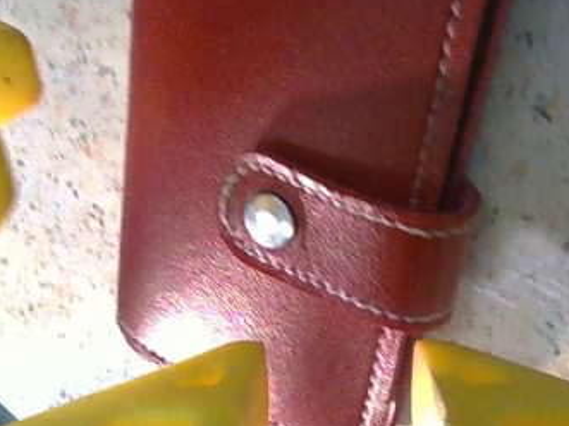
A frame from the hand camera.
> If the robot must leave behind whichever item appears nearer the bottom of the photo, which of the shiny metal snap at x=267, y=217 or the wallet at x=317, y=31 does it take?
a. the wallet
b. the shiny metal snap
a.
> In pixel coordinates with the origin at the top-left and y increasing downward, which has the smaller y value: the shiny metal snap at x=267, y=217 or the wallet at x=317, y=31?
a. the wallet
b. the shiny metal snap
a.
